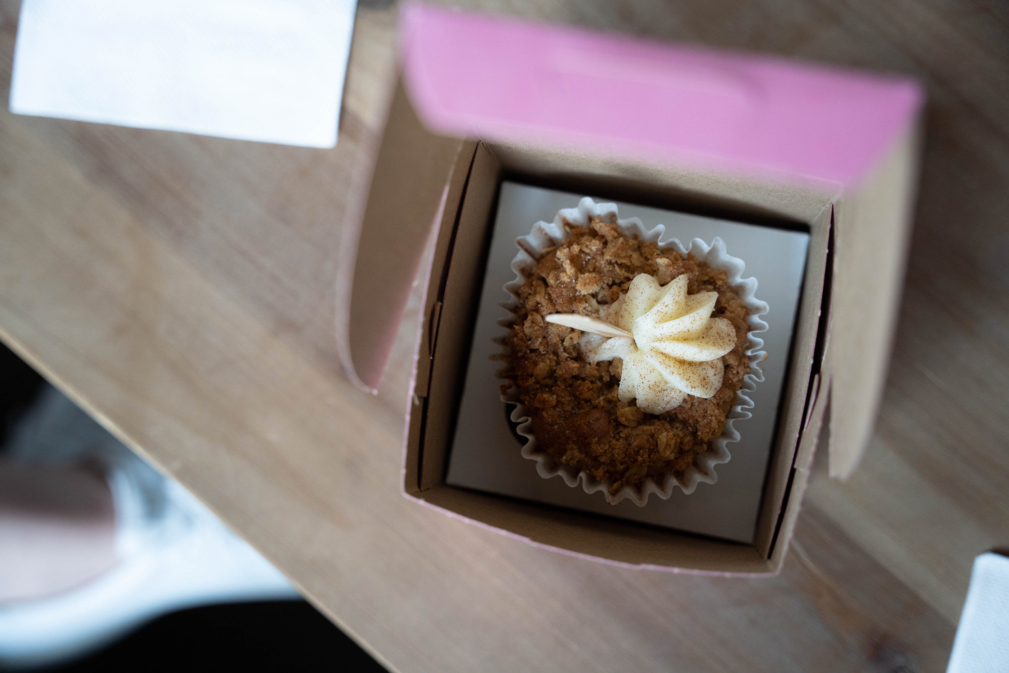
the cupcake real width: 7.3 cm
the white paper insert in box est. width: 9.2 cm
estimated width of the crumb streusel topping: 6.6 cm
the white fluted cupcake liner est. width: 7.5 cm
